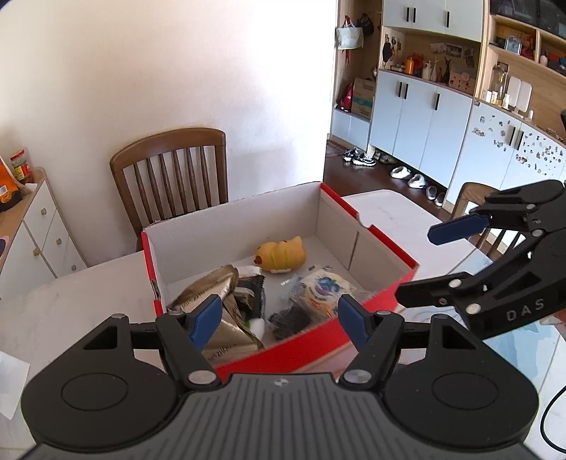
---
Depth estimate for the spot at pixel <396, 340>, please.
7.7 centimeters
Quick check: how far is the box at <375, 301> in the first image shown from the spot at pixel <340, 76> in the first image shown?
297.8 centimeters
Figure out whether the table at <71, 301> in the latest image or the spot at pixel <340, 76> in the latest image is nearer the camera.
the table at <71, 301> in the latest image
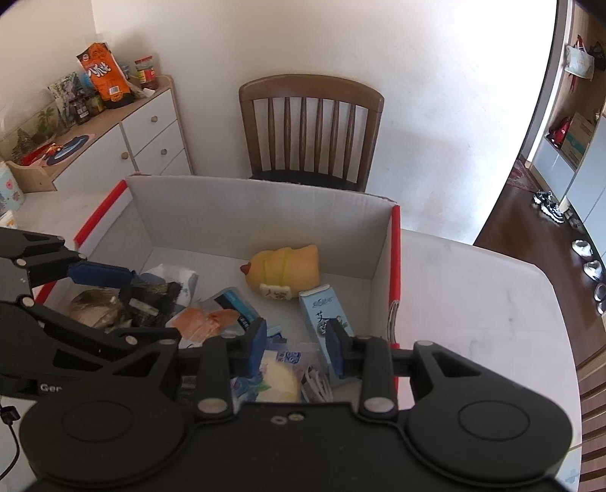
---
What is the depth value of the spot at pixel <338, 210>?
23.4 centimeters
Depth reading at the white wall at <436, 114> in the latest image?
75.5 centimeters
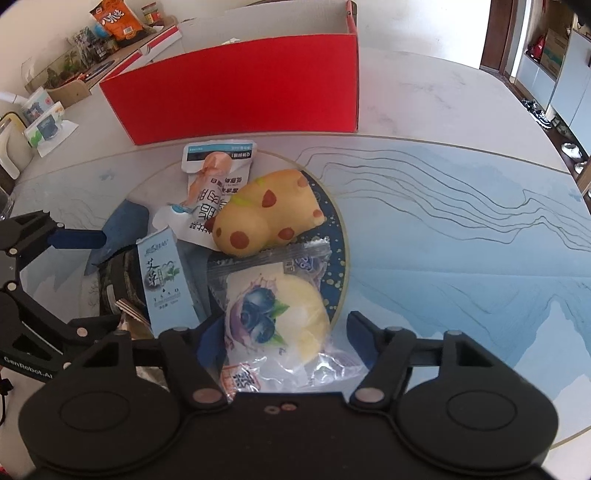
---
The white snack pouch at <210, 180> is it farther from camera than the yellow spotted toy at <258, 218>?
yes
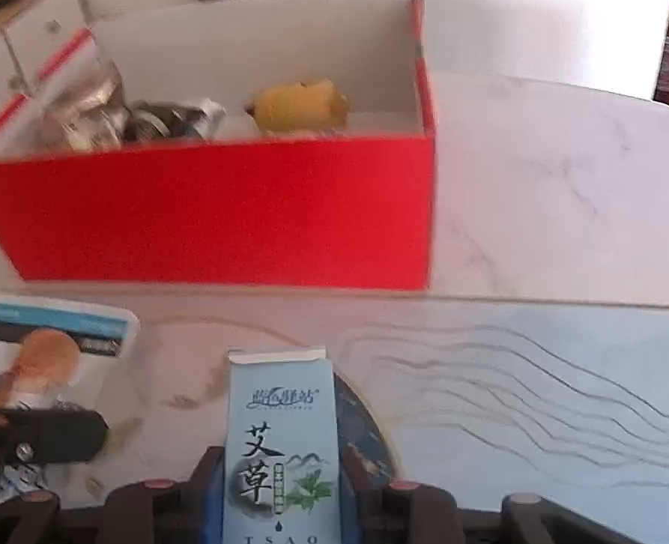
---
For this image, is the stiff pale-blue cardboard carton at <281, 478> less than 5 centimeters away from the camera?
no
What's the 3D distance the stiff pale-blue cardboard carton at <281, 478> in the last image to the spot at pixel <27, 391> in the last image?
12.0 centimeters
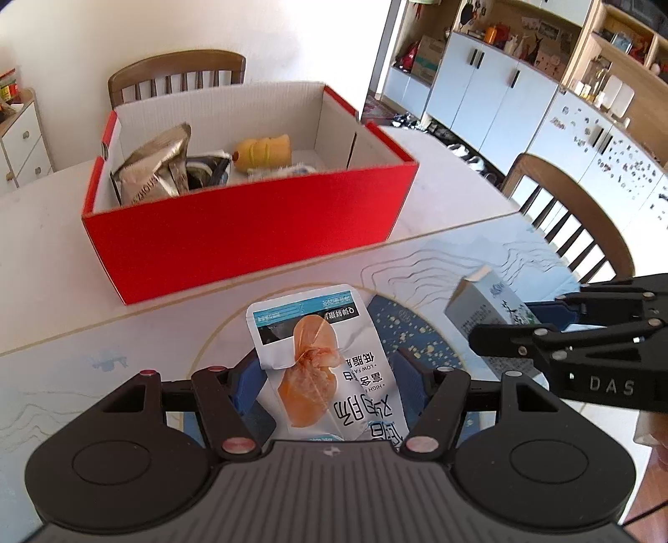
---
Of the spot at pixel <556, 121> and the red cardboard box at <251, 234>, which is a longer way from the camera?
the spot at pixel <556, 121>
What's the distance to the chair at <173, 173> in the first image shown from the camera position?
99.1 centimeters
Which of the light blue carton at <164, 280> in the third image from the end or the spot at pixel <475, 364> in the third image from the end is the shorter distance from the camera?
the spot at pixel <475, 364> in the third image from the end
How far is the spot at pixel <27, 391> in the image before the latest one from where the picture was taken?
18.2 centimeters
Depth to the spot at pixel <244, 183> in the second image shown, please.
23.5 centimeters
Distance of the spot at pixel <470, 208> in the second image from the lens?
100.1 centimeters
